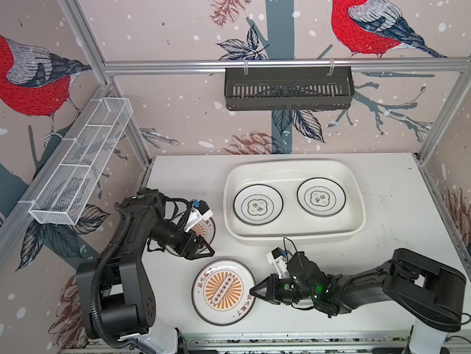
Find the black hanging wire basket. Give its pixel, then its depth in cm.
(267, 88), 108.1 cm
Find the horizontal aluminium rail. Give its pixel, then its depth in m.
(53, 63), 0.770 m
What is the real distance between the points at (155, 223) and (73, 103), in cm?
49.5
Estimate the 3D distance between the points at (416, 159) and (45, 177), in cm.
129.7
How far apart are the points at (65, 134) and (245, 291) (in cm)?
66.1
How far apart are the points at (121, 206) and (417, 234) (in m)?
0.918
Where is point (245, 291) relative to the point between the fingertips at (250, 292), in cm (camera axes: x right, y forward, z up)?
-1.4, 0.6, 0.1
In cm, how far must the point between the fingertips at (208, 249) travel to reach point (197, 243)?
9.1
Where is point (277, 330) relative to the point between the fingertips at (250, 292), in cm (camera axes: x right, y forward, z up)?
7.5, -0.8, -10.4
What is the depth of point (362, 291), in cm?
57.4
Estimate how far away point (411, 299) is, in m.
0.473
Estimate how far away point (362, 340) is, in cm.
81.4
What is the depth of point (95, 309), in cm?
39.8
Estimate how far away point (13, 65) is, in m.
0.653
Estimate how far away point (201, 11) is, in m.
0.856
